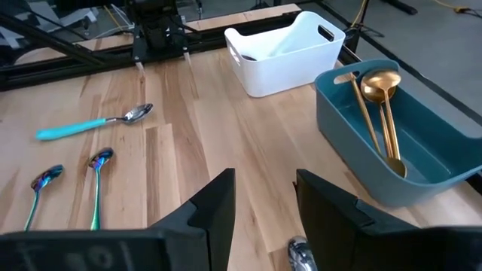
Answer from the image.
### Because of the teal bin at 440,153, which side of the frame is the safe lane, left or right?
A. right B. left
B

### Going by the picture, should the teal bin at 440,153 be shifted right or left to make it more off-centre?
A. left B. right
B

